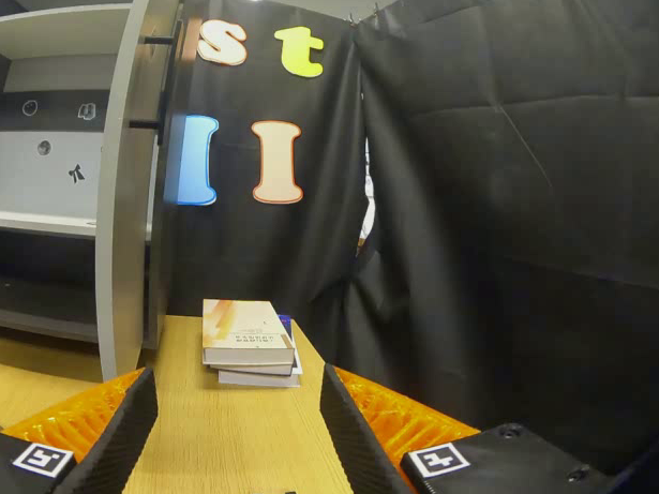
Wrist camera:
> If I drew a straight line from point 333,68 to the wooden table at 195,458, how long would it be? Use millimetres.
1386 mm
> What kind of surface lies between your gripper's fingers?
It is a light, yellowish wood-grain tabletop.
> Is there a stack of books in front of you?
Yes, there is a small stack of books in view.
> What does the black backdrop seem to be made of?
It seems to be made of fabric, hanging in folds like a curtain.
